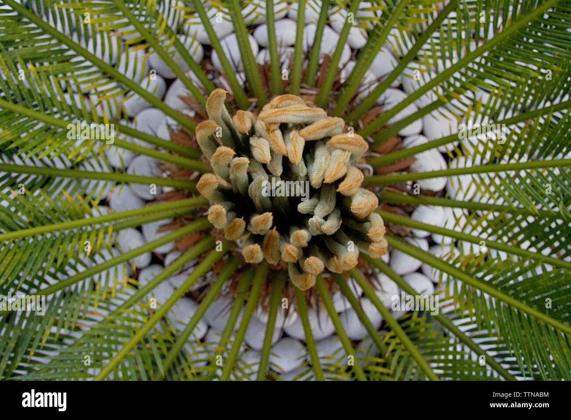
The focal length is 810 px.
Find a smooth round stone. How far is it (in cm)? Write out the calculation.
Position in the image: (177, 57)
Endpoints: (150, 69), (201, 45)
Span in the image = √((201 − 150)² + (69 − 45)²) = 56 px
Physical span ≈ 8.2 cm
Depth = focal length × physical span ÷ span in the image = 810 × 8.2 ÷ 56 = 118.6 cm
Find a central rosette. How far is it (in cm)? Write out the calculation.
Position in the image: (288, 186)
Endpoints: (206, 103), (374, 257)
Span in the image = √((374 − 206)² + (257 − 103)²) = 228 px
Physical span ≈ 26.1 cm
Depth = focal length × physical span ÷ span in the image = 810 × 26.1 ÷ 228 = 92.7 cm
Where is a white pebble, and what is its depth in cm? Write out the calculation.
Position in the image: (287, 355)
Endpoints: (271, 367), (302, 344)
Span in the image = √((302 − 271)² + (367 − 344)²) = 39 px
Physical span ≈ 5.5 cm
Depth = focal length × physical span ÷ span in the image = 810 × 5.5 ÷ 39 = 114.2 cm
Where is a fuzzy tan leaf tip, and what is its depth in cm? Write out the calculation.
Position in the image: (292, 115)
Endpoints: (258, 116), (326, 114)
Span in the image = √((326 − 258)² + (116 − 114)²) = 68 px
Physical span ≈ 7.8 cm
Depth = focal length × physical span ÷ span in the image = 810 × 7.8 ÷ 68 = 92.9 cm
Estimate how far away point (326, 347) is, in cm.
116.9
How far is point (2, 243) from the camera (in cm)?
86.8
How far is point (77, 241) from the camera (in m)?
0.894
